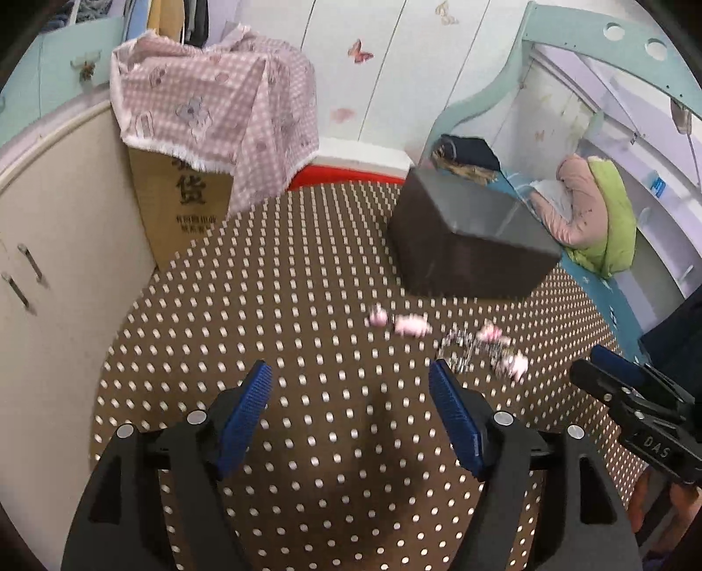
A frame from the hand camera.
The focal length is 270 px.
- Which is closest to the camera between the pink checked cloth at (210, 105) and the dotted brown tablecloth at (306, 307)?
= dotted brown tablecloth
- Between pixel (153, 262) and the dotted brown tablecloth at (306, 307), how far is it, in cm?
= 101.7
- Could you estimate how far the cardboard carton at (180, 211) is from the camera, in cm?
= 71.3
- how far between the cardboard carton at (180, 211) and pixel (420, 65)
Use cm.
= 128.5
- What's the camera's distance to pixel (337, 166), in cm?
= 110.7
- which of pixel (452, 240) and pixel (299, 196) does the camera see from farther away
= pixel (299, 196)
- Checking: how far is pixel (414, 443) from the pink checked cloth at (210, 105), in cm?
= 72.2
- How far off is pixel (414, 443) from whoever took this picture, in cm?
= 13.8
